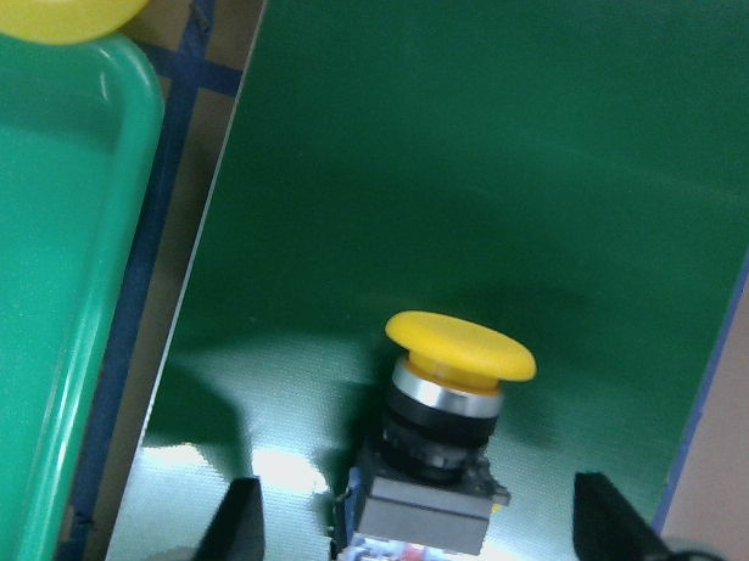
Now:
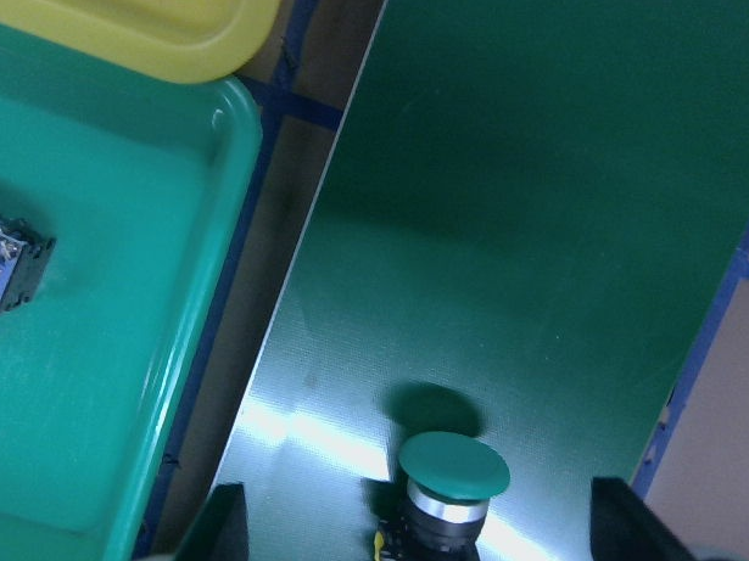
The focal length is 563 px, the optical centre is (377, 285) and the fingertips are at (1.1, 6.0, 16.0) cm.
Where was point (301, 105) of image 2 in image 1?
[216, 75]
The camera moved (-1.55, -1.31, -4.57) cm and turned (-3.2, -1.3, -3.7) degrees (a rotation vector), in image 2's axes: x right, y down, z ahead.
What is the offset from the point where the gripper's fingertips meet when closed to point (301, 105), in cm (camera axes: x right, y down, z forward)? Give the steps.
Same point in image 1: (216, 75)
Lens distortion: small
With the camera's turn undone = (216, 75) rotated by (3.2, 1.3, 3.7) degrees = (241, 30)
Parallax in y = 30 - 105 = -75 px
Pixels from centre = 30 - 285 = -255 px
Depth = (focal length × move down - pixels from centre × move ahead) / parallax = (563 × (-1.31) - (-255) × (-4.57)) / (-75) = (-737.53 - 1165.35) / (-75) = -1902.88 / (-75) = 25.4 cm
Right of the camera = (x - centre x) × depth / focal length = (301 - 377) × 25.4 / 563 = -3.4 cm
Down from the camera = (y - centre y) × depth / focal length = (105 - 285) × 25.4 / 563 = -8.1 cm
From the fingertips = (right, down, depth) - fingertips = (-3.4, -8.1, 25.4) - (1.1, 6.0, 16.0) = (-4.5, -14.1, 9.4) cm
Between the fingers? no
